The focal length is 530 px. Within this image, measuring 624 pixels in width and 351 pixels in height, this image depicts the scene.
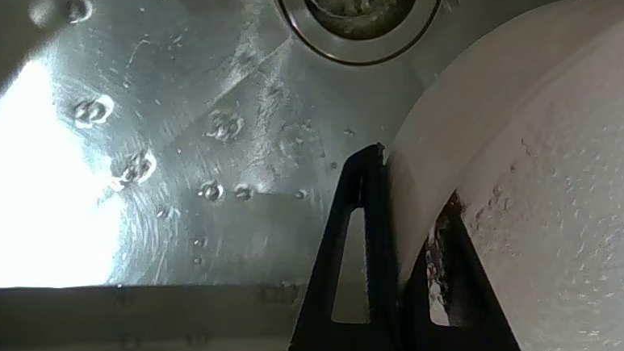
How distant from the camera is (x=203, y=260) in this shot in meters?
0.35

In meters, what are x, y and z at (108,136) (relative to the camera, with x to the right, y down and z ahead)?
(-0.121, -0.023, 0.319)

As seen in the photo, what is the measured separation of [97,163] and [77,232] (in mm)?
45

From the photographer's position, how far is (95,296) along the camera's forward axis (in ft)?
1.11

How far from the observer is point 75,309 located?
0.34 metres

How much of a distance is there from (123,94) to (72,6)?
53 millimetres

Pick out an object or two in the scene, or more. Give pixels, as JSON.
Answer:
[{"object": "wet bowl", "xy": [621, 215]}]

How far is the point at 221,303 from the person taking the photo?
36.5 centimetres

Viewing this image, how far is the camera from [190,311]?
359 mm

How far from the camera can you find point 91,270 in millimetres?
333

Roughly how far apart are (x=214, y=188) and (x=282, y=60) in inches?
3.70

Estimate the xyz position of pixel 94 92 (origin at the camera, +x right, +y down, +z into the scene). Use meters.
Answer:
(-0.126, -0.049, 0.312)

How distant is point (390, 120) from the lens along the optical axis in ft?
1.21

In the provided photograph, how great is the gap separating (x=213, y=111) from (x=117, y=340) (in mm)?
163

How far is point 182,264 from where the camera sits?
1.150ft
